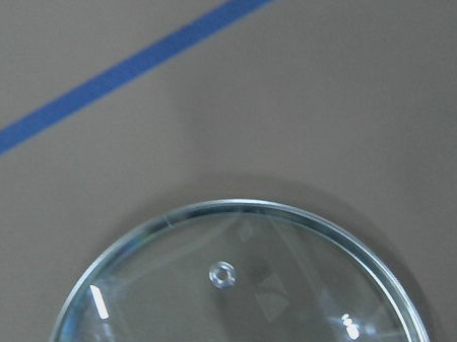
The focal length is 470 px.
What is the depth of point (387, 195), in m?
0.222
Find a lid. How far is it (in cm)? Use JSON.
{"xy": [235, 289], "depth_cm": 22.0}
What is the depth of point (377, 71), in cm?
22.4
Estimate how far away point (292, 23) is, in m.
0.225
